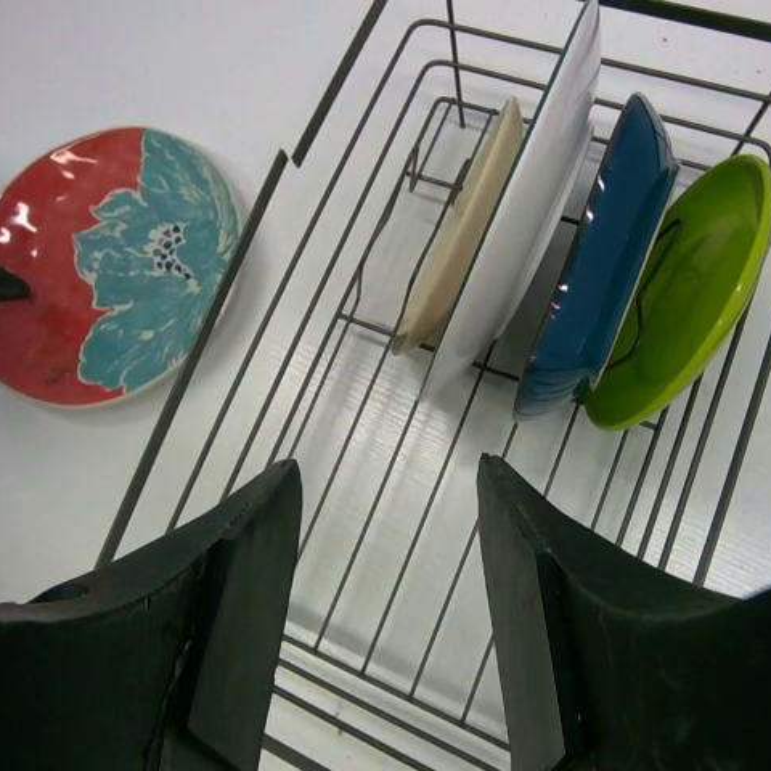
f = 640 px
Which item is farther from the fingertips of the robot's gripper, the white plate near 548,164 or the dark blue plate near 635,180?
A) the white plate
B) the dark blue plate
B)
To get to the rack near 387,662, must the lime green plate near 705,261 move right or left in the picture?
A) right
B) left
B)
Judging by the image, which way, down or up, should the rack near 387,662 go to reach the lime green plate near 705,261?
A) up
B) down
A)
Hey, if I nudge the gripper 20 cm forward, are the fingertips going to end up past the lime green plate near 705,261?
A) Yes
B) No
A)
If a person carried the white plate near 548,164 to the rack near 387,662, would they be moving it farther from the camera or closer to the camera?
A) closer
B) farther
B)
